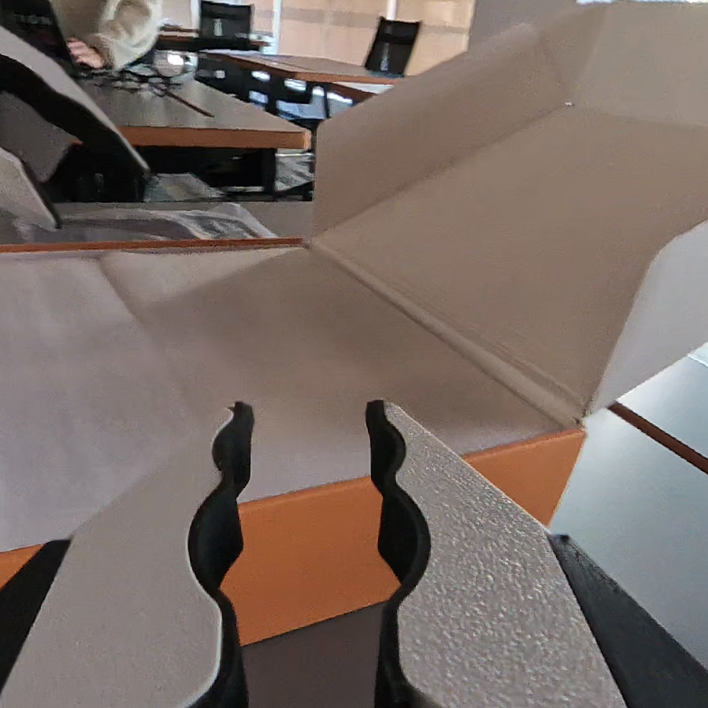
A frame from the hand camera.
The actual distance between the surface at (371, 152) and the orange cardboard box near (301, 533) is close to 403 millimeters.
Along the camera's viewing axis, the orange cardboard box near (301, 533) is 250 millimeters out.
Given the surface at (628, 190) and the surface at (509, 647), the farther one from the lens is the surface at (628, 190).
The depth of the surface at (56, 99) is 308 millimeters.
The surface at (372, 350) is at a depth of 393 millimeters.
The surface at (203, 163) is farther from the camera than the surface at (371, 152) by 768 millimeters.
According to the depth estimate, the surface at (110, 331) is 376 millimeters from the camera.
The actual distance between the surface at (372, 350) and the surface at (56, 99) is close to 205 millimeters.
